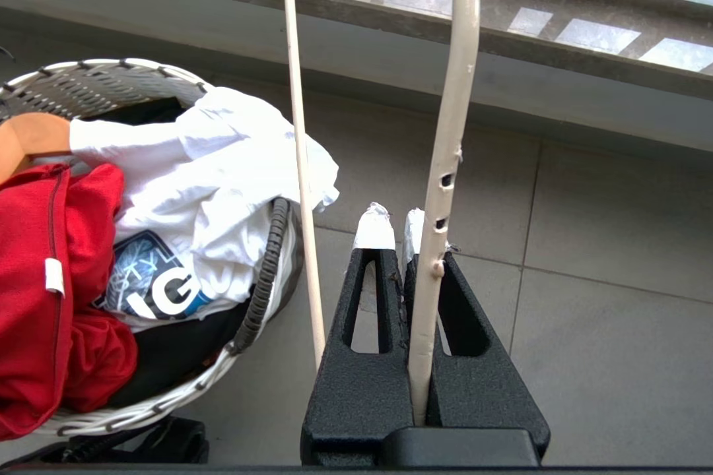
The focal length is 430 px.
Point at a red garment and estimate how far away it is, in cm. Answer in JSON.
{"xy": [34, 351], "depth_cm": 31.3}
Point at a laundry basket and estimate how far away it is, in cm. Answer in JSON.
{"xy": [72, 90], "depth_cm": 42.5}
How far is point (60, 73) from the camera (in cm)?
40.2
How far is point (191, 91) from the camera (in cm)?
41.6
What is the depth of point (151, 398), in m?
0.395
